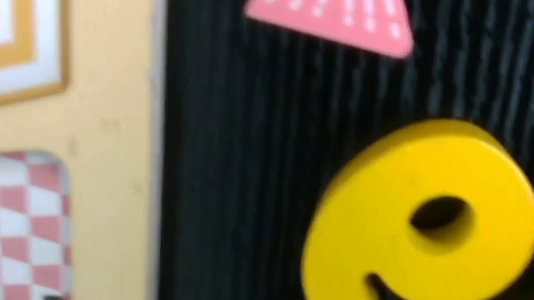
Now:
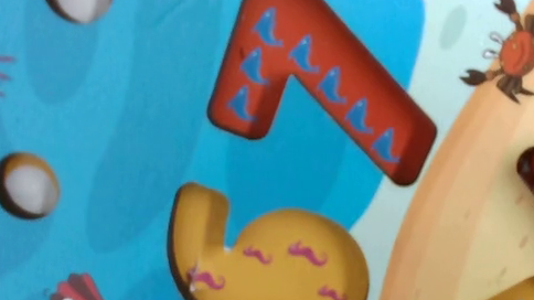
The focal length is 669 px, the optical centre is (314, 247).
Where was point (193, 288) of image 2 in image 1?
out of view
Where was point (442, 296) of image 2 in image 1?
out of view
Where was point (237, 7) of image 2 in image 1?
out of view
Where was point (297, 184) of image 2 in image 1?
out of view
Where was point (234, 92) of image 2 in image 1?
out of view
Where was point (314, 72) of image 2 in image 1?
out of view
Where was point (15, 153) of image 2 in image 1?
out of view
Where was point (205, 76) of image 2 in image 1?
out of view
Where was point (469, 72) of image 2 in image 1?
out of view
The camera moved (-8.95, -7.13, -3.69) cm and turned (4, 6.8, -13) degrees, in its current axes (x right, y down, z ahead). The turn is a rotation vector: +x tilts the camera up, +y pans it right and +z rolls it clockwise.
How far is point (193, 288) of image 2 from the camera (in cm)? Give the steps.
In image 1: out of view, so can't triangulate
Depth by eye ~ 12.6 cm
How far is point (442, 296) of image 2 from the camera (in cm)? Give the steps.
In image 1: out of view, so can't triangulate
Depth by eye ~ 12.2 cm
